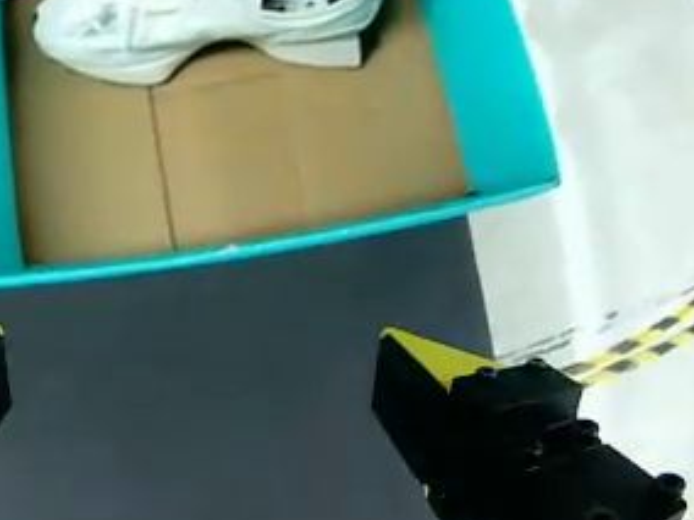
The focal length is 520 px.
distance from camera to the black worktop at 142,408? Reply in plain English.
About 41.6 centimetres.
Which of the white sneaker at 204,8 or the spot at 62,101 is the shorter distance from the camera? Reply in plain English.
The white sneaker at 204,8 is in front.
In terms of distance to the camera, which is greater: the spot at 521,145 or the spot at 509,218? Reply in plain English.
I think the spot at 509,218.
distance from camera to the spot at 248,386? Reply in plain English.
It's 42.8 centimetres away.
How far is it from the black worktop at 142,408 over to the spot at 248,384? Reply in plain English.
Just about 9.5 centimetres.
